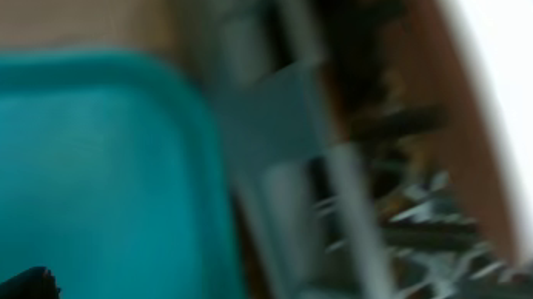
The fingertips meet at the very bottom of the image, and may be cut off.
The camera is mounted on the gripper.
| fingertips → the teal tray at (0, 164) | 17.0 cm |
